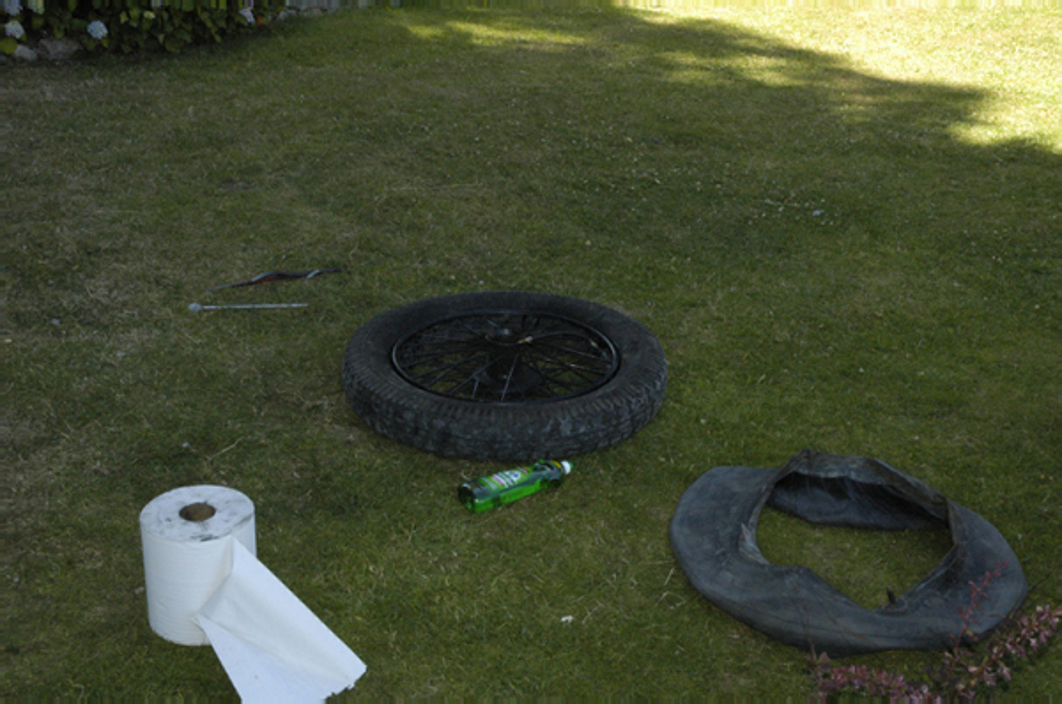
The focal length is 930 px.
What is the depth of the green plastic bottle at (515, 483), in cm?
323.8
